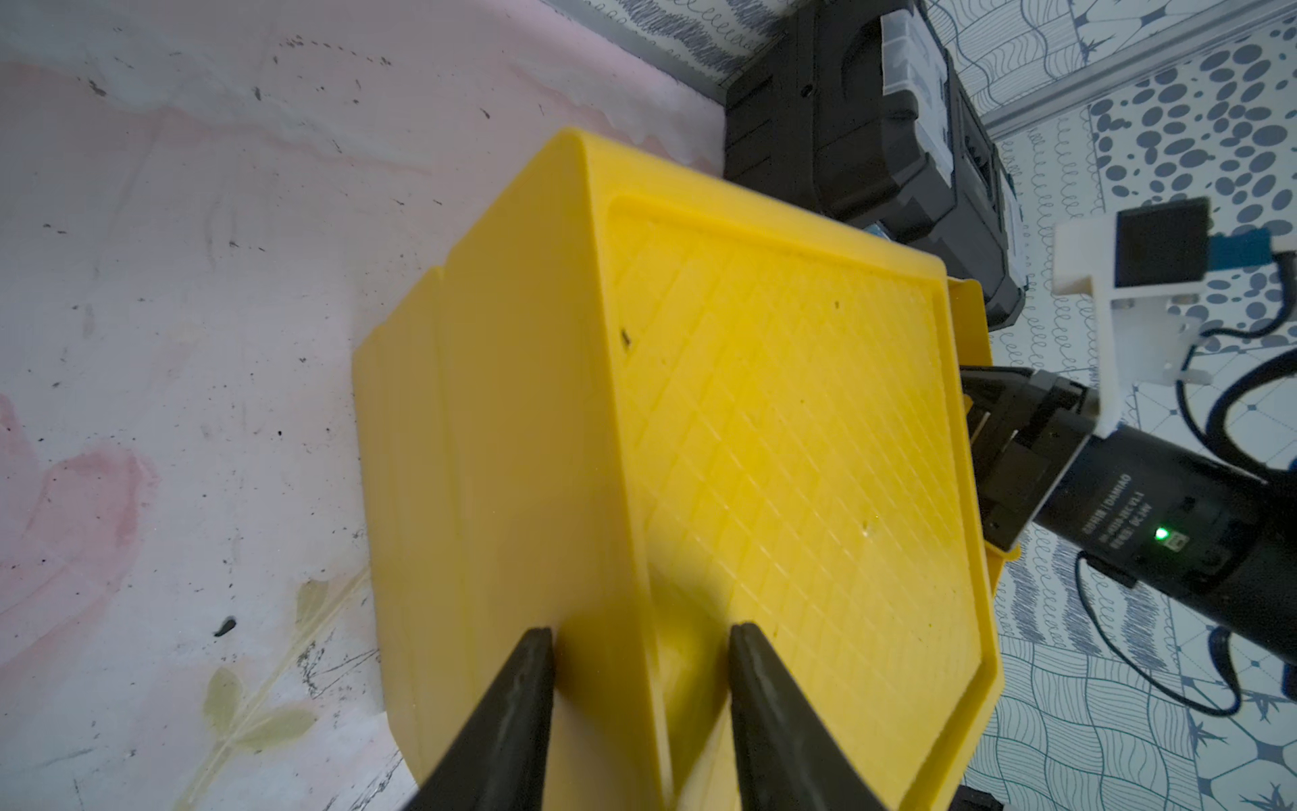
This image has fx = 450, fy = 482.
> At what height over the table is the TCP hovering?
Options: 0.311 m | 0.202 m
0.202 m
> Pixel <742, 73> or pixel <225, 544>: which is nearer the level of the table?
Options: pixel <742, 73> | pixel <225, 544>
pixel <225, 544>
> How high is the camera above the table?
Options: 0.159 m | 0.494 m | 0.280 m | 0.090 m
0.280 m
